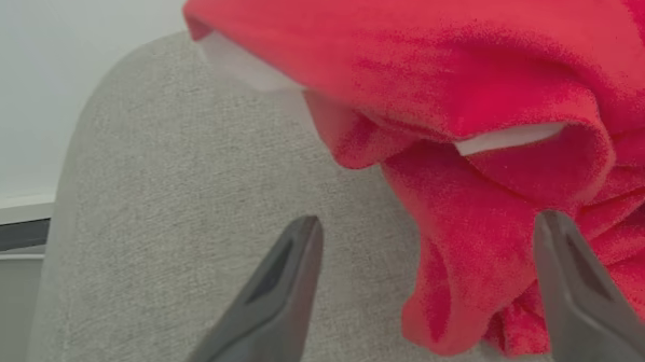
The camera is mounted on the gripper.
Operator: Work out how far pixel x=151, y=23 is from pixel x=69, y=8. (in centimeters) Just the number.
Robot: 6.7
Operator: At what distance from the camera does pixel x=69, y=8 appear? (in centimeters) Just the number.
Robot: 51.7
Operator: Estimate how far from the lens pixel x=69, y=219 is. (in centimeters) Just the number.
Robot: 25.4
Operator: closer one? pixel x=165, y=72 / pixel x=347, y=259
Robot: pixel x=347, y=259
Operator: Let me know the depth of pixel x=163, y=143. (in centimeters) Just the number.
Robot: 26.0
Operator: Please report the distance between the lens and pixel x=151, y=23. (in centimeters) Just the number.
Robot: 53.9
Operator: Tell me the distance from the viewpoint to pixel x=30, y=36. (in centimeters) Just the number.
Robot: 53.2
Operator: Tell me how far it is between pixel x=30, y=36 and pixel x=347, y=259. (in centimeters) Just the number.
Robot: 46.5
